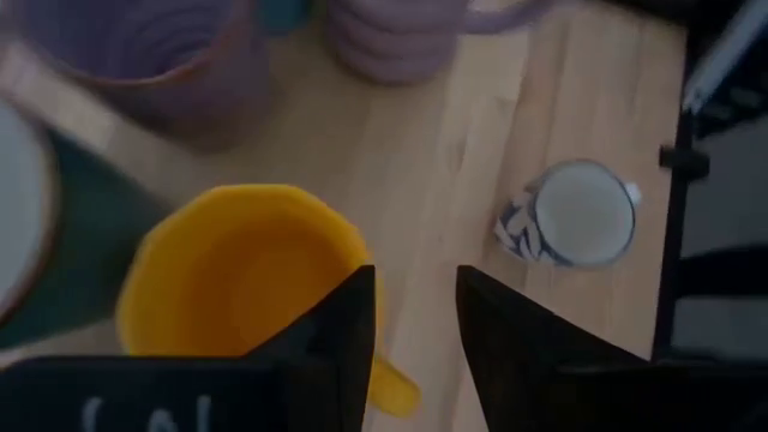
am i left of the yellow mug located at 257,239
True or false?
false
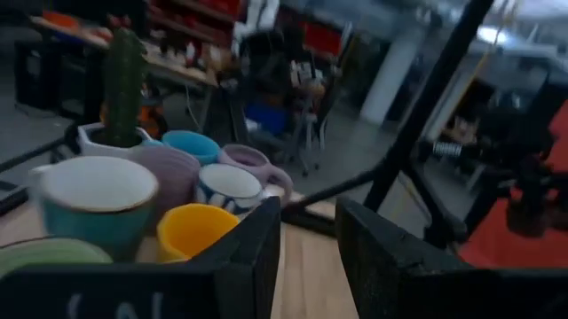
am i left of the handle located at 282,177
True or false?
false
